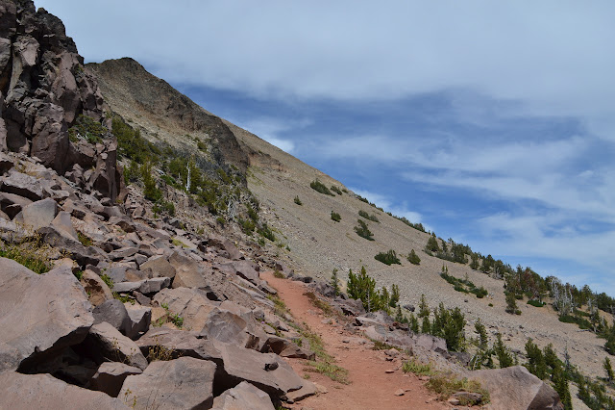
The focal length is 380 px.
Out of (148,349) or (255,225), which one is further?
(255,225)

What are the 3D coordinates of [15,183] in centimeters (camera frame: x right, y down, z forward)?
(-647, -48, 843)

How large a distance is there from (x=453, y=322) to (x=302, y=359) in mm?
18257

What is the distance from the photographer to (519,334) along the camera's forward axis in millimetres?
29922

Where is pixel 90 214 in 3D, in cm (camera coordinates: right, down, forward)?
(-622, 26, 1092)

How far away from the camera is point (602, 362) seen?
2850cm

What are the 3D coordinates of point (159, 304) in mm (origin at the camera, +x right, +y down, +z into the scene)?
(-2989, 2002, 7656)

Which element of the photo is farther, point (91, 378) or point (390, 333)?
point (390, 333)

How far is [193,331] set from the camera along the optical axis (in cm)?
649

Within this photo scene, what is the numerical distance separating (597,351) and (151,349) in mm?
36695

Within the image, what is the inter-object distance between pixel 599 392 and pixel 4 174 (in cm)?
3079

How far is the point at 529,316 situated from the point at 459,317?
50.7 ft

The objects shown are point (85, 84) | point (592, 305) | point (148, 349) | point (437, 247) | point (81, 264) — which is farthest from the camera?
point (437, 247)

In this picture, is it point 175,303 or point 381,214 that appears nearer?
point 175,303

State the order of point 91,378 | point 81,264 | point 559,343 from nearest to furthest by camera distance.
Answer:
point 91,378 < point 81,264 < point 559,343

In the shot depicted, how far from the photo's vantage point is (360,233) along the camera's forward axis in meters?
47.6

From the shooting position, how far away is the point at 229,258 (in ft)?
62.2

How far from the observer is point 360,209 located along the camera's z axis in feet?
205

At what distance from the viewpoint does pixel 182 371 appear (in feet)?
15.8

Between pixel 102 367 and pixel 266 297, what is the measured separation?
10.4 m

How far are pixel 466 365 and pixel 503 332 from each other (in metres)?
18.1

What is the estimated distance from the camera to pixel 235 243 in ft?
81.8

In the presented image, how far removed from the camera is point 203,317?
749 centimetres
